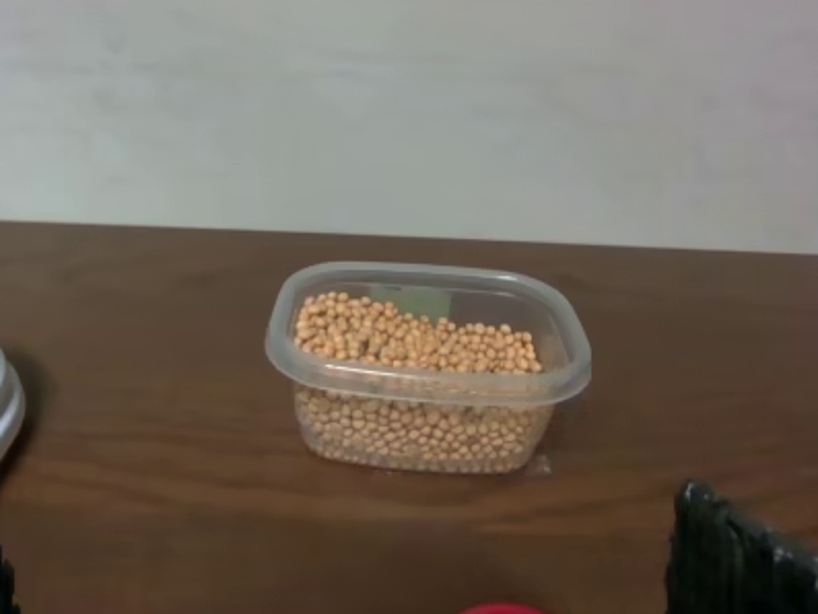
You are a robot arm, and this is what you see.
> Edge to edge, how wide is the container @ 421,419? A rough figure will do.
approximately 15 cm
